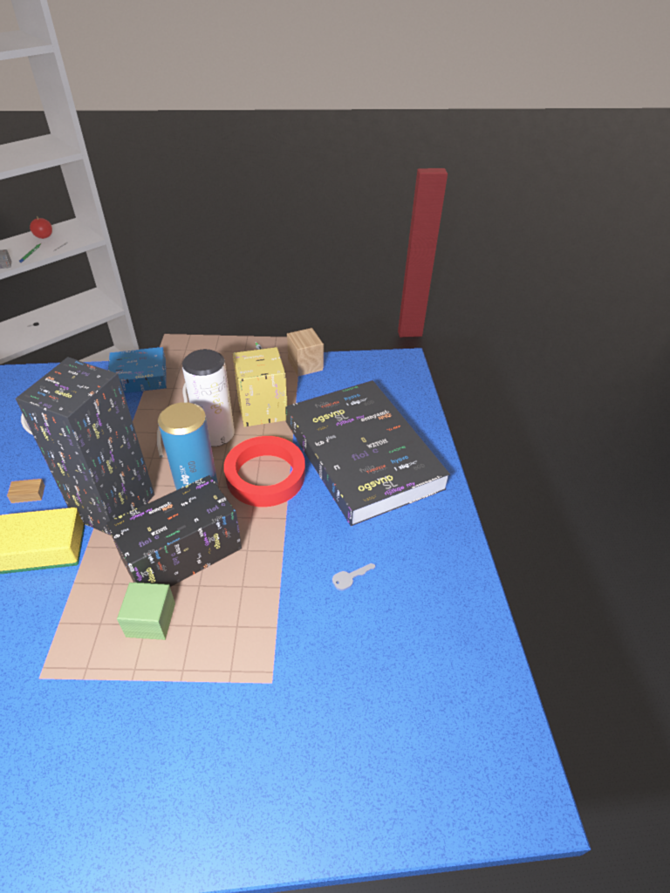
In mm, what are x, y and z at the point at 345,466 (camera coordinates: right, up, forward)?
(13, -26, 757)

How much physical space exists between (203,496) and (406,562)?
248 millimetres

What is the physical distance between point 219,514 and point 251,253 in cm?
255.8

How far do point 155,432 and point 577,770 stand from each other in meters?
1.21

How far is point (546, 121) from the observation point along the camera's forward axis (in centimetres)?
450.9

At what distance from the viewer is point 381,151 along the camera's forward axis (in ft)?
13.09

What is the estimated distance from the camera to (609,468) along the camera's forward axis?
6.510ft

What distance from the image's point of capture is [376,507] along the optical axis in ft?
2.40

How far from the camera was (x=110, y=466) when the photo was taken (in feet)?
2.13

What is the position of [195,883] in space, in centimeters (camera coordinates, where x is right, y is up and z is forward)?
(-11.3, -35.5, 47.7)

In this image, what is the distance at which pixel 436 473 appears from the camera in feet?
2.47

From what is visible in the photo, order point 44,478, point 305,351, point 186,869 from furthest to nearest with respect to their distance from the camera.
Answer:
1. point 305,351
2. point 44,478
3. point 186,869

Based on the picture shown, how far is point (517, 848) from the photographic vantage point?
0.50 m

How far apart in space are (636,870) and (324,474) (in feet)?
3.72

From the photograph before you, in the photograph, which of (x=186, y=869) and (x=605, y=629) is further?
(x=605, y=629)

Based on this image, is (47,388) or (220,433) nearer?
(47,388)

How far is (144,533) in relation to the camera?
0.63 m

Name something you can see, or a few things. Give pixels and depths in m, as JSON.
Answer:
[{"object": "key", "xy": [348, 577], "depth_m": 0.675}]
